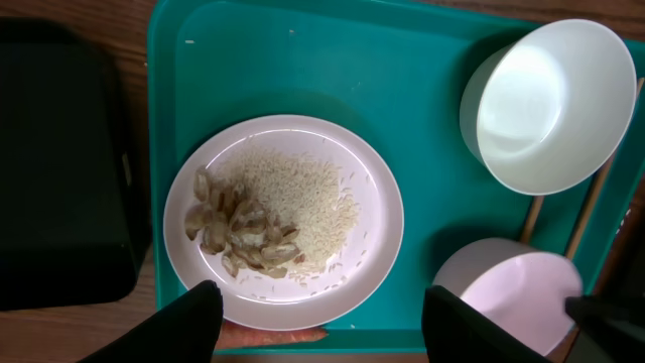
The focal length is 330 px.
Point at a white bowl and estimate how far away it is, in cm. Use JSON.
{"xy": [549, 97], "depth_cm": 26.3}
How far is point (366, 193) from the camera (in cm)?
26.8
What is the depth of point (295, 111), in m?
0.246
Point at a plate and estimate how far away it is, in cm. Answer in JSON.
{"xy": [269, 304], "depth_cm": 29.1}
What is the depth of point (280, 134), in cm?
23.9
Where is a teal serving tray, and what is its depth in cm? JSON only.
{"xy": [361, 64], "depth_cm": 24.1}
